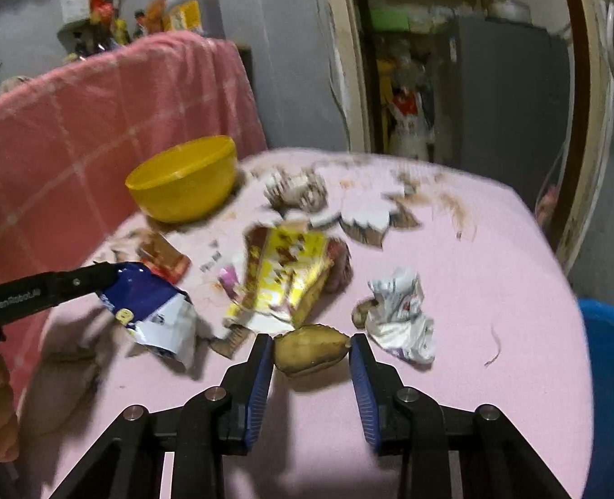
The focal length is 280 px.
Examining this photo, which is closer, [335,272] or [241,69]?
[335,272]

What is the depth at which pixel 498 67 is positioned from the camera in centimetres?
63.3

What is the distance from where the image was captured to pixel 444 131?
109.0 centimetres

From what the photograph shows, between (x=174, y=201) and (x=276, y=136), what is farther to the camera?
(x=276, y=136)

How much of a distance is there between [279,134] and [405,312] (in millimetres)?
647

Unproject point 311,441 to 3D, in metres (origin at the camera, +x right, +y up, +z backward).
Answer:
(0.002, -0.082, -0.100)

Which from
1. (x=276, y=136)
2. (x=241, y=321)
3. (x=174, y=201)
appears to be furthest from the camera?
(x=276, y=136)

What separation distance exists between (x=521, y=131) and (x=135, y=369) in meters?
1.20

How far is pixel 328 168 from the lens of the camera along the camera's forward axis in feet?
0.91

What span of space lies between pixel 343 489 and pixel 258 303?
4.49 inches

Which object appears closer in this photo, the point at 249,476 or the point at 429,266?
the point at 249,476

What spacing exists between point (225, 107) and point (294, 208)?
356 millimetres

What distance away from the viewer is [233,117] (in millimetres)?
500

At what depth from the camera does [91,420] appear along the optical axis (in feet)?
0.35

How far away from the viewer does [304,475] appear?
3.43 inches

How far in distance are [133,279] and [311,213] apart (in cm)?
15.4

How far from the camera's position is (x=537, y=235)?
0.581ft

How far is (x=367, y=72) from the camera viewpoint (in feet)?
2.08

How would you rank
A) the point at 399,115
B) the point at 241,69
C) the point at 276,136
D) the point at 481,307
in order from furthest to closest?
the point at 399,115 > the point at 276,136 > the point at 241,69 > the point at 481,307

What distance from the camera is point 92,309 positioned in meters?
0.19

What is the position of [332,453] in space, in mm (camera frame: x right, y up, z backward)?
(11, -85, -93)

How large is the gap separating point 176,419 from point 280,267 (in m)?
0.11

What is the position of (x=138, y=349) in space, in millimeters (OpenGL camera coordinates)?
(-111, -63, -149)
